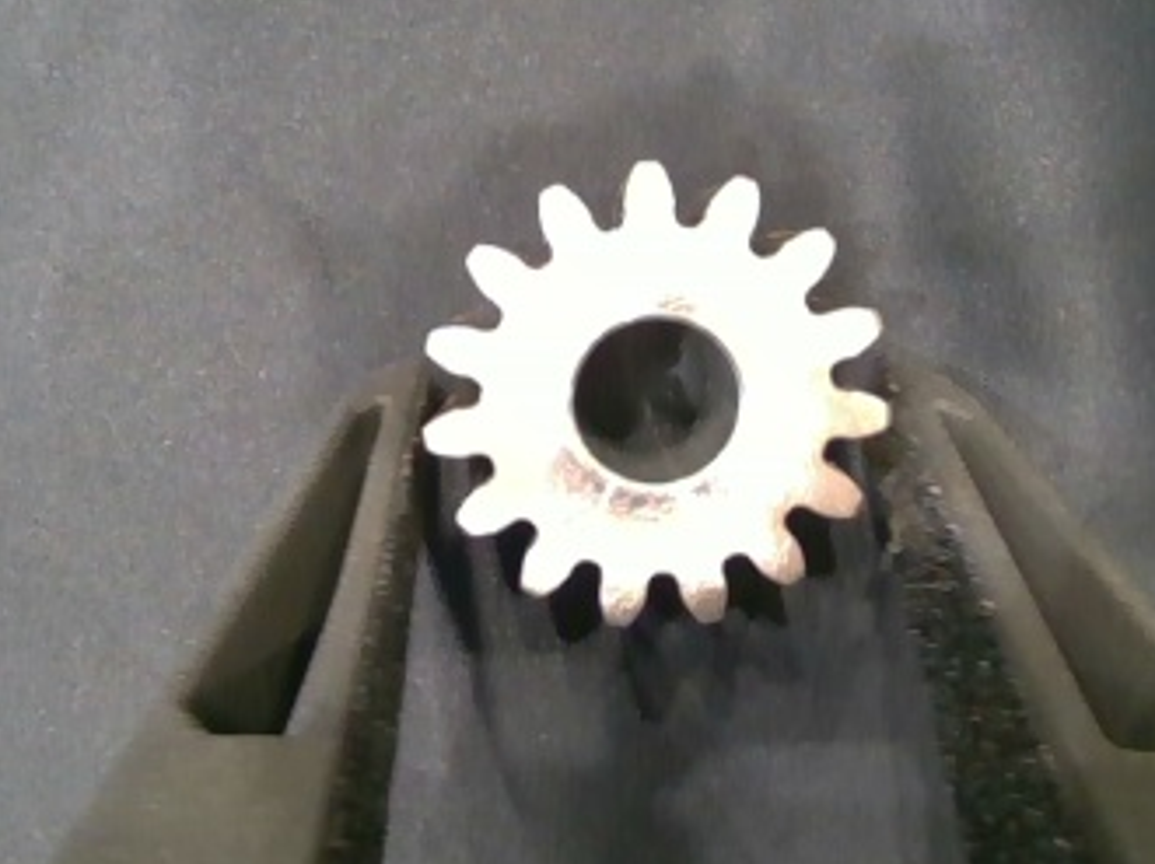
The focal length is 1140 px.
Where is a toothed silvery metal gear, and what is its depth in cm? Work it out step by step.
Pixel: (659, 292)
Endpoints: (656, 166), (656, 575)
Apparent size = 575 - 166 = 409 px
Physical size ≈ 3.9 cm
Depth = focal length · physical size / apparent size = 1140 · 3.9 / 409 = 10.9 cm
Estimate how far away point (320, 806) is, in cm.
7.1
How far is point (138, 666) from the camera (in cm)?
13.3
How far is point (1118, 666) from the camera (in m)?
0.084
